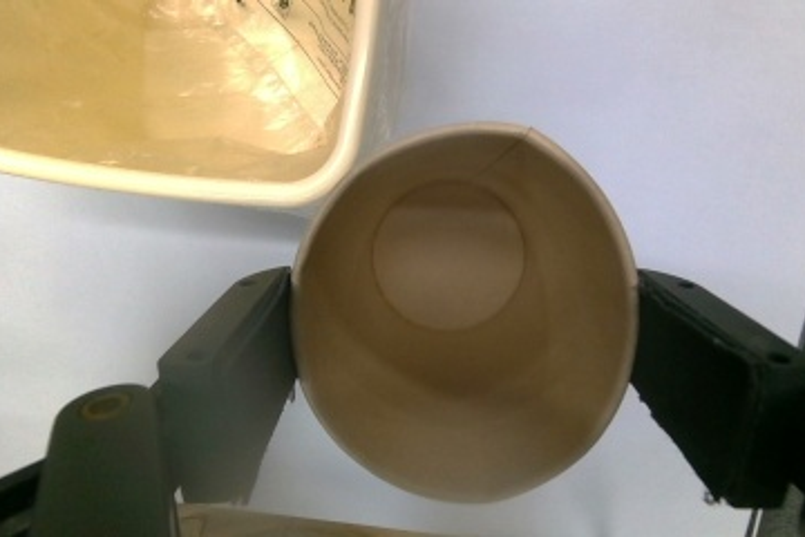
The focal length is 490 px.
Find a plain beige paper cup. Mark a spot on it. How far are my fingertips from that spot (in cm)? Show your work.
Where the fingertips would meet: pixel (453, 296), depth ≈ 11.2 cm
Plain beige paper cup: pixel (461, 305), depth ≈ 16.5 cm
Ahead = object depth − fingertip depth = 16.5 − 11.2 = 5.3 cm
Right of the fingertips ≈ 0.7 cm
Down from the fingertips ≈ 0.6 cm
Total distance = √(ahead² + right² + down²) = √(5.3² + 0.7² + 0.6²) = 5.4 cm
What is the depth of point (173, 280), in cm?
32.3
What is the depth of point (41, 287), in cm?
32.1
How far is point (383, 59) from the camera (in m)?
0.190
